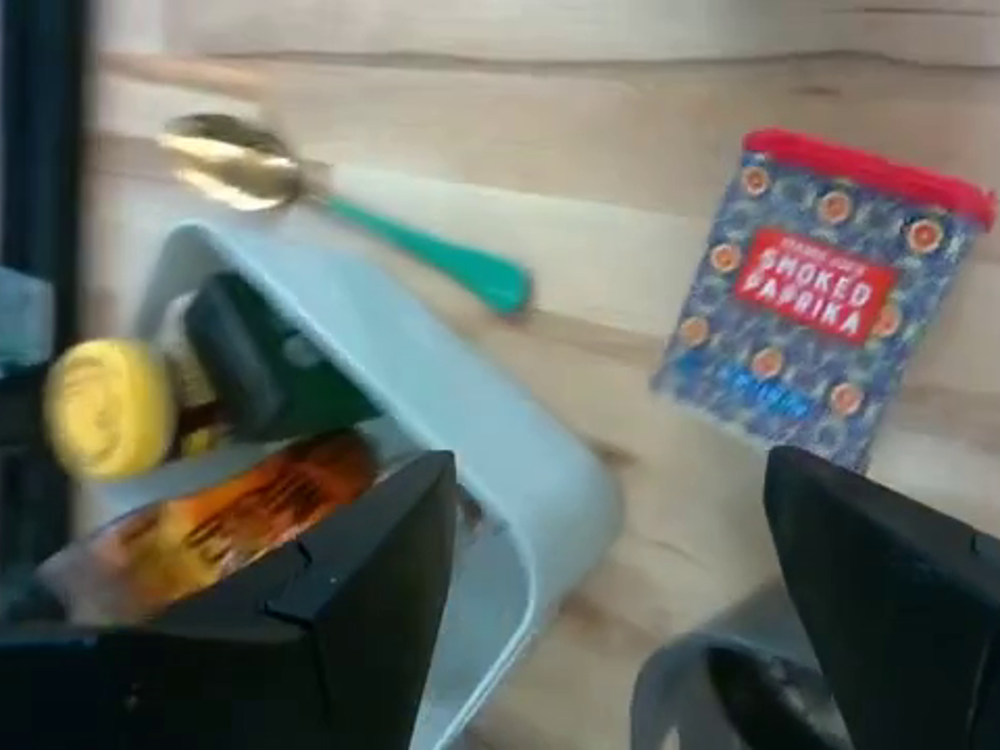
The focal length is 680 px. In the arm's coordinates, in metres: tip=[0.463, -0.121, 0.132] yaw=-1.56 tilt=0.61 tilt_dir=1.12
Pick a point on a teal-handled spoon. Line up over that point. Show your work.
Teal-handled spoon: at (348, 209)
Going straight down, the gripper lands at: (774, 412)
Gap right in the image ≈ -0.203 m
Gap up in the image ≈ 0.071 m
Image right, in the arm's axes = (cos(yaw), sin(yaw)) = (cos(-1.56), sin(-1.56)) = (0.011, -1.000)
Image up, in the arm's axes = (-sin(yaw), cos(yaw)) = (1.000, 0.011)
Move = gap right × image right + gap up × image up = -0.203 × (0.011, -1.000) + 0.071 × (1.000, 0.011) = (0.069, 0.204) m
New position = tip + move = (0.463, -0.121) + (0.069, 0.204) = (0.532, 0.083) m
Length of the move = √(0.069² + 0.204²) = 0.215 m
Lined up before moving (within 0.02 m)? 0.215 ≥ 0.02, so no
